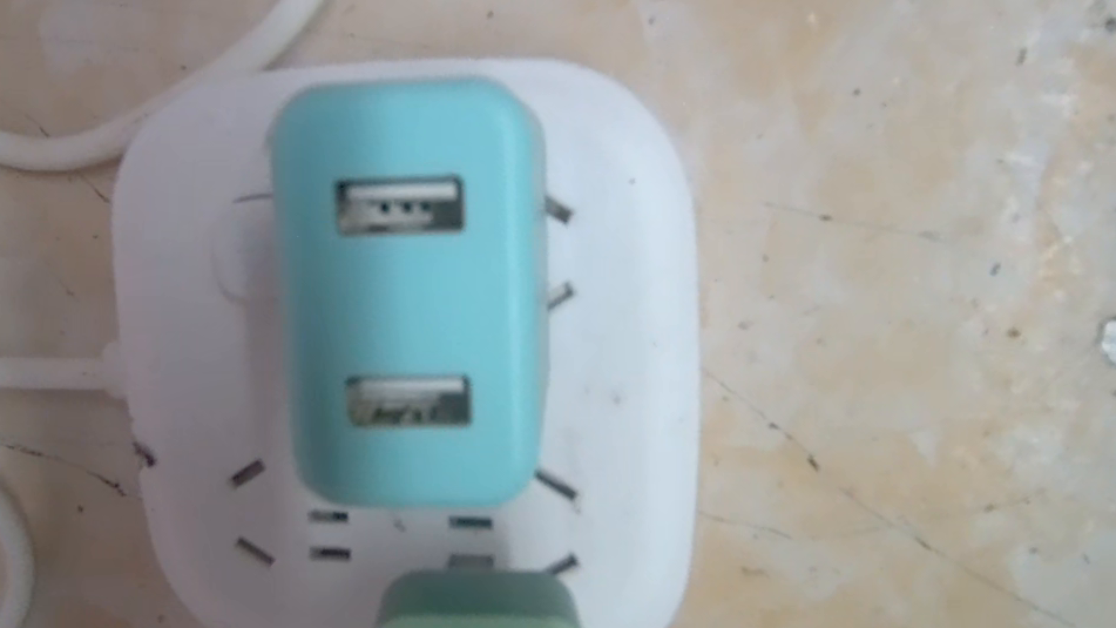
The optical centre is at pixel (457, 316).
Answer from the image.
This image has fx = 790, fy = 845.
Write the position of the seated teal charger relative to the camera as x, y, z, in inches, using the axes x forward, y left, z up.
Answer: (3.0, 0.3, 0.0)
